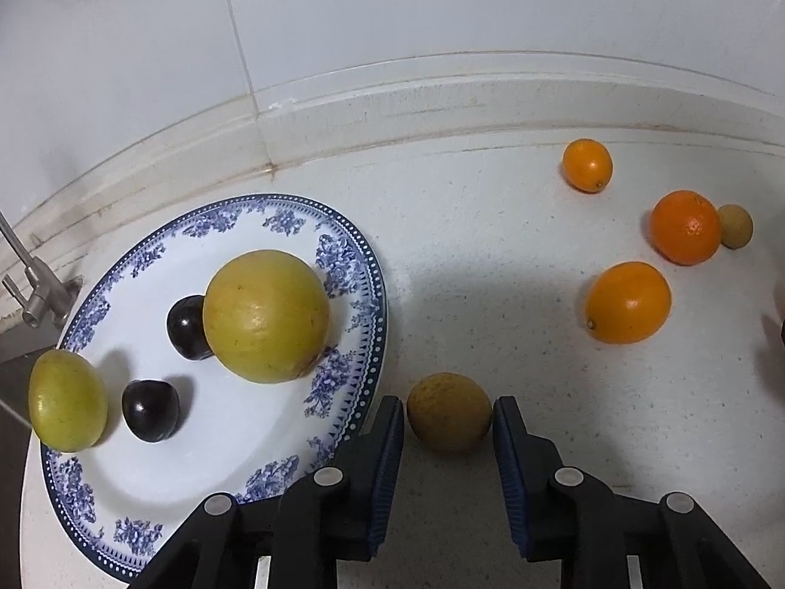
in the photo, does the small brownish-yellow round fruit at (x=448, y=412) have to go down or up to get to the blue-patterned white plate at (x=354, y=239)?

up

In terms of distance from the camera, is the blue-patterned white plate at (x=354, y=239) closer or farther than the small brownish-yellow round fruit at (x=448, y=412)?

farther

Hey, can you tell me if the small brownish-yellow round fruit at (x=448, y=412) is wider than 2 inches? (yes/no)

No.

